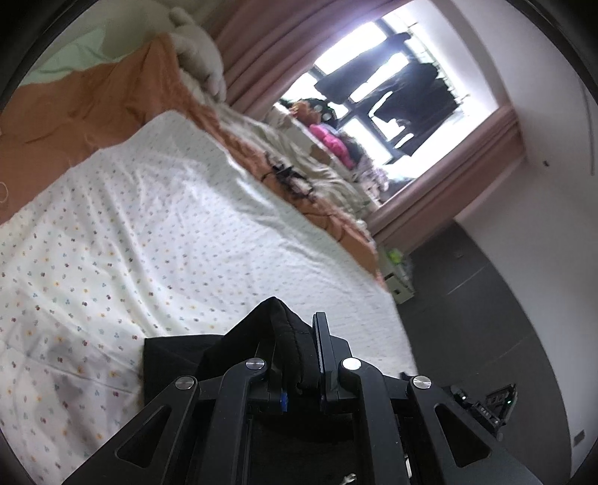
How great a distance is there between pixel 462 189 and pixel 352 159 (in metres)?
1.019

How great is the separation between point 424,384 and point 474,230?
2217mm

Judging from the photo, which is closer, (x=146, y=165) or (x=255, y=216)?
(x=146, y=165)

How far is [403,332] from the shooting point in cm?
97.7

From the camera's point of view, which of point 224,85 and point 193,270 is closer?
point 193,270

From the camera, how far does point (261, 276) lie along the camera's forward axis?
0.535m

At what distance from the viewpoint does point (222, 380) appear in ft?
0.227

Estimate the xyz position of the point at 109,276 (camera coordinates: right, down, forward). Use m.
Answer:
(-0.278, 0.026, 0.254)

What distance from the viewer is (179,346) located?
265 millimetres

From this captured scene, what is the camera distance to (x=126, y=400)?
0.581 feet

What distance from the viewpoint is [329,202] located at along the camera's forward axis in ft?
3.455

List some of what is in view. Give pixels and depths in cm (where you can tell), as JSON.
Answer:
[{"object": "orange blanket", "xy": [105, 97]}, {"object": "black garment", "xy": [176, 354], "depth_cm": 24.9}, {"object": "white dotted sheet", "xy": [150, 231], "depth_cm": 36.7}, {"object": "bright window", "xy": [374, 75]}]

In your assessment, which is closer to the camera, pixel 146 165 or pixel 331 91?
pixel 146 165

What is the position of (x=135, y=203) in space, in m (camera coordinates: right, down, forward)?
(-0.328, -0.110, 0.368)

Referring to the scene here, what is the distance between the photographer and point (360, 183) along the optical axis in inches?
67.92

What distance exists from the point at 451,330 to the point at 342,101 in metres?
2.057

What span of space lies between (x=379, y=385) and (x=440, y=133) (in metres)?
2.525

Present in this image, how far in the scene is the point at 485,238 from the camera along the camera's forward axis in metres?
1.504
